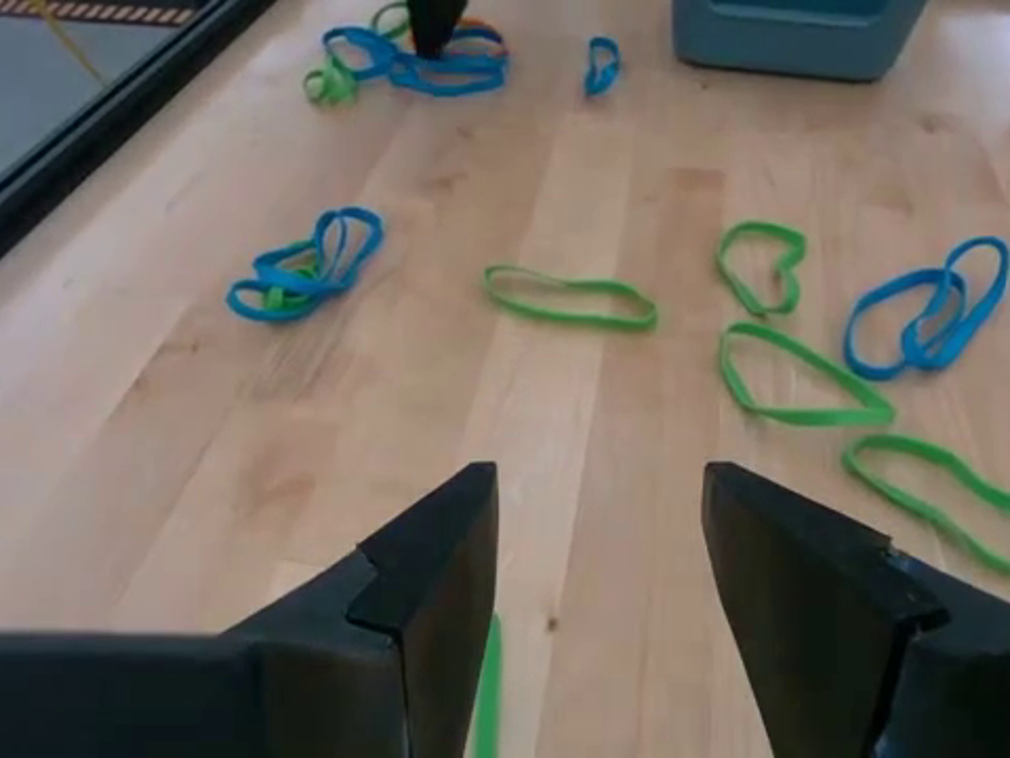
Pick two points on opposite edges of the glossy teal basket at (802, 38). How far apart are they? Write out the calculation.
True size ≈ 13.4 cm
Edges: (674, 41), (905, 41)
Size in pixels = 905 − 674 = 231 px
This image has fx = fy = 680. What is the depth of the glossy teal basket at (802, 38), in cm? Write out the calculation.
Distance = focal length × true size / size in pixels = 680 × 13.4 / 231 = 39.4 cm
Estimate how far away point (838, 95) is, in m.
0.410
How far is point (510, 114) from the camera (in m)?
0.405
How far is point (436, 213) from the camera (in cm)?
34.6
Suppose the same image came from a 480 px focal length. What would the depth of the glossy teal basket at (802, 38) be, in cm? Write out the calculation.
Distance = focal length × true size / size in pixels = 480 × 13.4 / 231 = 27.8 cm
